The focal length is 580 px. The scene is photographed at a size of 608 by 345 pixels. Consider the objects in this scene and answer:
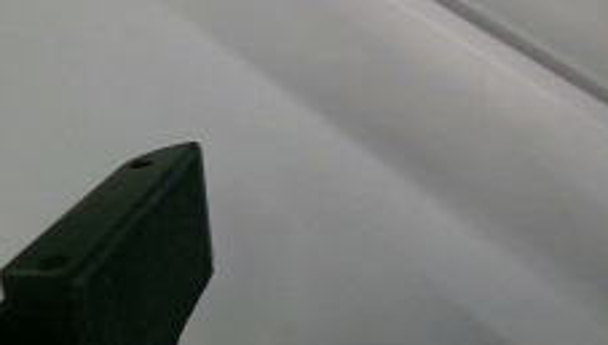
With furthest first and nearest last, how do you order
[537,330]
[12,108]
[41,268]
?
[12,108], [537,330], [41,268]

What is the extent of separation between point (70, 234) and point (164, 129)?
83 mm

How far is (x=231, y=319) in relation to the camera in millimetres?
130

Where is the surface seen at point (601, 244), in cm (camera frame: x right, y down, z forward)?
(7.4, 1.8, 13.8)

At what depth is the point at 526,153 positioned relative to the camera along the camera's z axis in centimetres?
15.1

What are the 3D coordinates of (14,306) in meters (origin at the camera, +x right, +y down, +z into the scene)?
(-0.030, 0.014, 0.067)

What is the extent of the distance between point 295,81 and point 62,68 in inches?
2.39

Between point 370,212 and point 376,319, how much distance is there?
1.01 inches

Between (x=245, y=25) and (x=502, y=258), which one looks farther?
(x=245, y=25)

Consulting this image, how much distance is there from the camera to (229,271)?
135 mm

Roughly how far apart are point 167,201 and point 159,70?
3.43 inches

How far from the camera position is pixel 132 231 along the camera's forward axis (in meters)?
0.075

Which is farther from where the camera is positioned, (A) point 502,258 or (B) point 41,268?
(A) point 502,258

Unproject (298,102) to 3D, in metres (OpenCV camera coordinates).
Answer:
(-0.001, -0.019, 0.157)

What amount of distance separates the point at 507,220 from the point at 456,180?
1.6cm

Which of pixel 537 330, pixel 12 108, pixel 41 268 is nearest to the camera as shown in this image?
pixel 41 268

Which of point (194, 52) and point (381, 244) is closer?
point (381, 244)

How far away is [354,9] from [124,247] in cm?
12.3

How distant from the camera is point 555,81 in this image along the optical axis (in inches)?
6.38

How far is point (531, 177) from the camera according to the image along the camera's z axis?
0.483ft

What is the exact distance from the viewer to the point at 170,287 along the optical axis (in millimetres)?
84

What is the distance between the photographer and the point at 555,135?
6.04 inches

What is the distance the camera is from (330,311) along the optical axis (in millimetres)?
131
